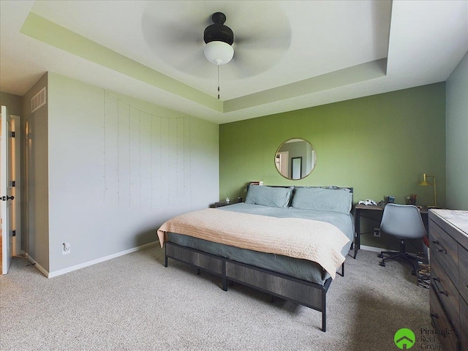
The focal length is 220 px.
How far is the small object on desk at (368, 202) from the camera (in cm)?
335.8
